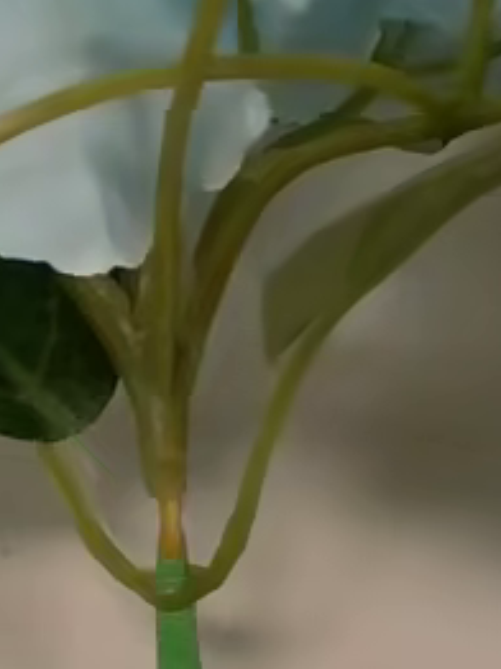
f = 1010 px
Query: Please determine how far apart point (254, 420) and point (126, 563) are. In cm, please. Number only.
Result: 2.1
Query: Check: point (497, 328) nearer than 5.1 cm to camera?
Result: no
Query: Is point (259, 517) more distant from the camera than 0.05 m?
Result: yes
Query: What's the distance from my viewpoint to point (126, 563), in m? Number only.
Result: 0.110
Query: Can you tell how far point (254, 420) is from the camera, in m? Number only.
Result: 0.115
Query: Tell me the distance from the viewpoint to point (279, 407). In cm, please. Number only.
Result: 11.5
